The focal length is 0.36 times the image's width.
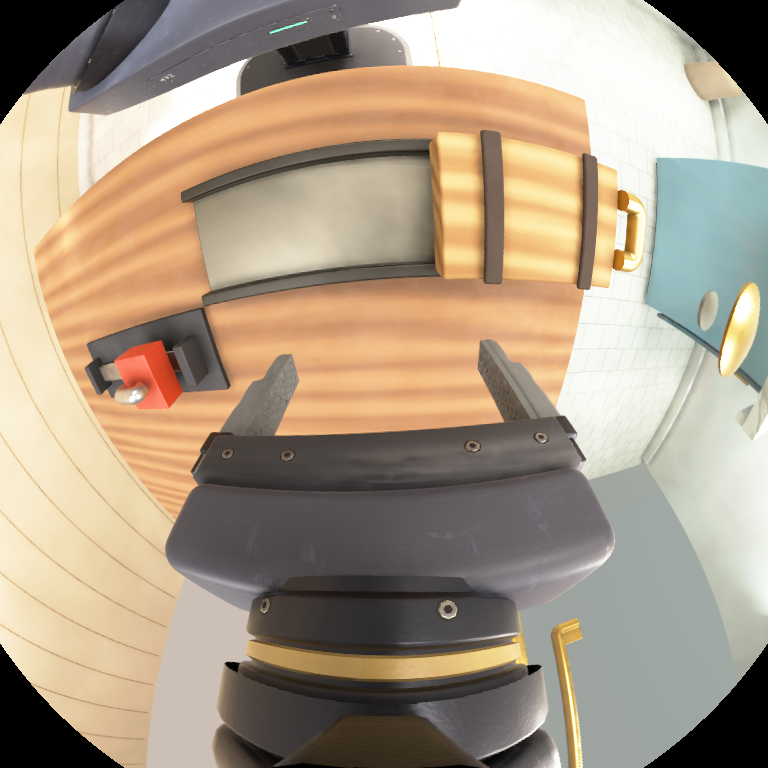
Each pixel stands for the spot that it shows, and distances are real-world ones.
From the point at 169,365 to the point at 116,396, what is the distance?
6.4 cm

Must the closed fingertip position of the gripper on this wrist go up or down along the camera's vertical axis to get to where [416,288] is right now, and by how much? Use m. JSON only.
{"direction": "up", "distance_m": 0.063}

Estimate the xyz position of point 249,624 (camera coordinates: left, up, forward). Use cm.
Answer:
(2.7, -4.8, 3.6)

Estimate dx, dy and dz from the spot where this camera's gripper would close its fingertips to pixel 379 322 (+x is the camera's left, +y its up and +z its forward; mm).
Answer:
(5, 38, 68)

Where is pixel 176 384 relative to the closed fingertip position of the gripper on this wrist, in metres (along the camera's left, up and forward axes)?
(0.208, -0.014, 0.062)

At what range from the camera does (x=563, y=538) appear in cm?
4.3

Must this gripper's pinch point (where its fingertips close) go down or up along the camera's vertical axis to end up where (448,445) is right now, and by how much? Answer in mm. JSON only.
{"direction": "down", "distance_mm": 30}

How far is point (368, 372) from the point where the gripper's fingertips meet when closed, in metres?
0.10

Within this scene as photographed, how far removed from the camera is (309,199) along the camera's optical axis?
0.17 meters

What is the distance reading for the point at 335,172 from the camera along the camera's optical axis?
0.507 feet

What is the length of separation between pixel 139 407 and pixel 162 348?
0.07 m

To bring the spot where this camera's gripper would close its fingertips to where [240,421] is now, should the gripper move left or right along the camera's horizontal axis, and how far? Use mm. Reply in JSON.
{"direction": "left", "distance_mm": 62}

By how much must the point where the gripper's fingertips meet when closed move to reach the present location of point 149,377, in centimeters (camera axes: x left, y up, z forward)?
(21.5, -0.8, 2.9)

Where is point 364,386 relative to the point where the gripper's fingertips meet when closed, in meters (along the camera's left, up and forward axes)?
(0.020, -0.016, 0.104)

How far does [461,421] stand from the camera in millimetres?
292

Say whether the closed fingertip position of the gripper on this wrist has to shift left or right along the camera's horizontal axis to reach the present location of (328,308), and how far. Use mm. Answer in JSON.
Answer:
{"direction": "left", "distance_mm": 47}

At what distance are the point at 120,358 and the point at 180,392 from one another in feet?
0.25

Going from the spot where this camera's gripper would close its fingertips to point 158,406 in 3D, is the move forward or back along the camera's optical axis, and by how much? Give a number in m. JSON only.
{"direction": "forward", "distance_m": 0.047}

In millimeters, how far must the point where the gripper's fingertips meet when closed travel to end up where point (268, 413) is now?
74

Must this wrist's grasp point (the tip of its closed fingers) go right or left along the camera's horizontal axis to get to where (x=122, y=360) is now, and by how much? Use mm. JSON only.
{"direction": "left", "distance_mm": 248}
